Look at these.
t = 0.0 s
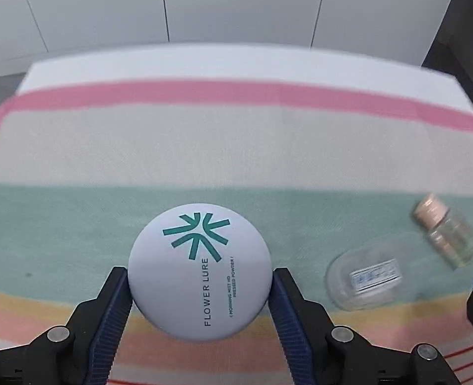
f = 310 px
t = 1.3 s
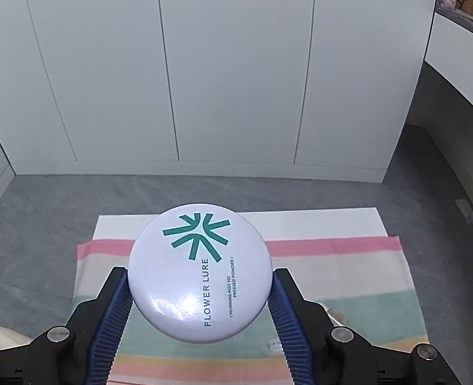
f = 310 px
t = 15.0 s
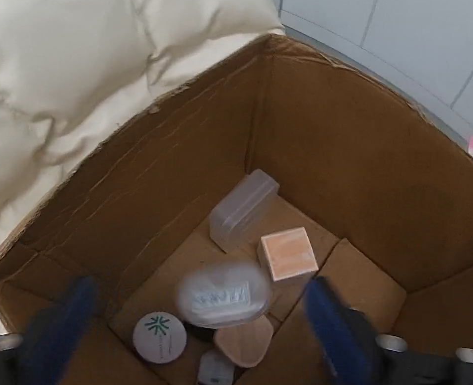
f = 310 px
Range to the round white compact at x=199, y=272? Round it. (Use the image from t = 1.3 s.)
11 centimeters
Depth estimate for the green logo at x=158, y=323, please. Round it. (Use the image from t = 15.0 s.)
29 centimeters
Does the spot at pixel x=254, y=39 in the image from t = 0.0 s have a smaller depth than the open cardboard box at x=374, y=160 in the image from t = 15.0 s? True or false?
false
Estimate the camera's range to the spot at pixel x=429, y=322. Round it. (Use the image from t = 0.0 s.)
17 centimeters
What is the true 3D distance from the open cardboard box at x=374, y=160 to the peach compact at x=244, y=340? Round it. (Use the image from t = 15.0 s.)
21 centimeters
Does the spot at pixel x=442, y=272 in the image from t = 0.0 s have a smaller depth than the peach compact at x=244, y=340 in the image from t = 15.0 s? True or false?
true
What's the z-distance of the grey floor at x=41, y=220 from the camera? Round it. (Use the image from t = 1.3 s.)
109 centimeters
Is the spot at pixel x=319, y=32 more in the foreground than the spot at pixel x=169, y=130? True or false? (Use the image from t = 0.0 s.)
false
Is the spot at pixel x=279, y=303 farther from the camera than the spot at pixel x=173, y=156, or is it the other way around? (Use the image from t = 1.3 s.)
the spot at pixel x=173, y=156
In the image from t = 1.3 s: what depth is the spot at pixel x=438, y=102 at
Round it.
152 centimeters
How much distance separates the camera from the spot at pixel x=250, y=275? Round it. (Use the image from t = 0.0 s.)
11 centimeters
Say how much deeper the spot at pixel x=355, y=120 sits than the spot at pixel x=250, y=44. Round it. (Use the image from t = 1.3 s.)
19 centimeters
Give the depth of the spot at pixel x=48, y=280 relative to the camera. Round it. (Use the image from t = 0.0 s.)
16 centimeters
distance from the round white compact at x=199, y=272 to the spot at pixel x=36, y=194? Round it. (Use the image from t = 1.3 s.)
140 centimeters
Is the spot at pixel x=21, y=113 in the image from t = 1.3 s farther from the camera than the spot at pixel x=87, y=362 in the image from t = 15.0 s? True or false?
true
